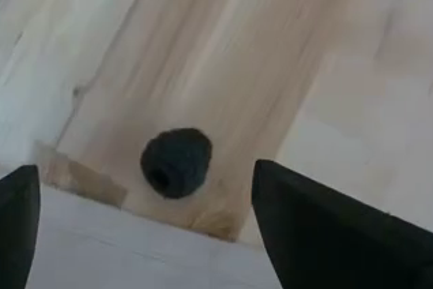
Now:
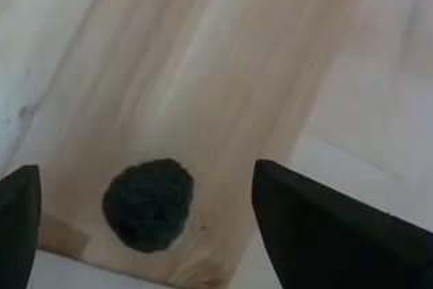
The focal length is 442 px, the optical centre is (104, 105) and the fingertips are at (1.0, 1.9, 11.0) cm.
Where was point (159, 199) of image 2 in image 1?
[185, 159]
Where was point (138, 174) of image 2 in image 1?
[169, 138]
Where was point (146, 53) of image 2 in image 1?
[174, 47]
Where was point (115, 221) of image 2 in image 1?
[150, 175]
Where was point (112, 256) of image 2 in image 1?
[146, 204]
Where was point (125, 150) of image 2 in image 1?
[159, 120]
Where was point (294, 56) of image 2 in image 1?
[293, 49]
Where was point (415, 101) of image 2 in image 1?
[391, 89]
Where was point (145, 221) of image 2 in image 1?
[173, 175]
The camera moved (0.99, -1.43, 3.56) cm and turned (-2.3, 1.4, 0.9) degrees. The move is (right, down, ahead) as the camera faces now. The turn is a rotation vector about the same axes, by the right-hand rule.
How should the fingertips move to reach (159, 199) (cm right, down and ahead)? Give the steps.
Same point in image 1: (185, 159)
Lens distortion: small
With the camera's turn undone = (185, 159) rotated by (2.3, -1.4, -0.9) degrees = (174, 140)
Disparity in y = 140 - 199 = -59 px
Pixels from centre = 140 - 105 = 35 px
Depth = (focal length * move down - pixels from centre * move ahead) / disparity = (442 * (-1.43) - 35 * 3.56) / (-59) = (-632.06 - 124.6) / (-59) = -756.66 / (-59) = 12.8 cm
Right of the camera = (x - centre x) * depth / focal length = (159 - 104) * 12.8 / 442 = 1.6 cm
Down from the camera = (y - centre y) * depth / focal length = (199 - 105) * 12.8 / 442 = 2.7 cm
Offset = (right, down, depth) - fingertips = (1.6, 2.7, 12.8) - (1.0, 1.9, 11.0) = (0.6, 0.8, 1.8) cm
Would the fingertips close on that exact spot? maybe
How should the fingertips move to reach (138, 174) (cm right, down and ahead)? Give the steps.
Same point in image 1: (169, 138)
Lens distortion: small
With the camera's turn undone = (169, 138) rotated by (2.3, -1.4, -0.9) degrees = (158, 119)
Disparity in y = 119 - 174 = -55 px
Pixels from centre = 119 - 105 = 14 px
Depth = (focal length * move down - pixels from centre * move ahead) / disparity = (442 * (-1.43) - 14 * 3.56) / (-55) = (-632.06 - 49.84) / (-55) = -681.9 / (-55) = 12.4 cm
Right of the camera = (x - centre x) * depth / focal length = (138 - 104) * 12.4 / 442 = 1.0 cm
Down from the camera = (y - centre y) * depth / focal length = (174 - 105) * 12.4 / 442 = 1.9 cm
Offset = (right, down, depth) - fingertips = (1.0, 1.9, 12.4) - (1.0, 1.9, 11.0) = (0.0, 0.0, 1.4) cm
Would the fingertips close on that exact spot? maybe
